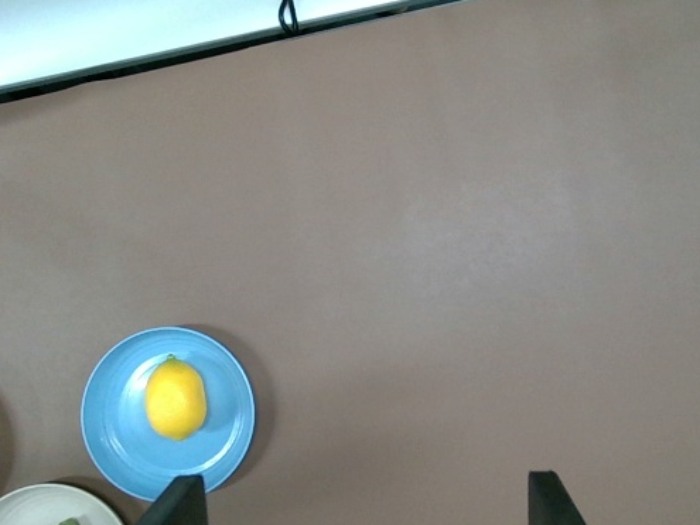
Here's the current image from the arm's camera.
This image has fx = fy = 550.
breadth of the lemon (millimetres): 62
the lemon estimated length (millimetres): 87
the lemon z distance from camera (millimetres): 580
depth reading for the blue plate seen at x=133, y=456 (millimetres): 630
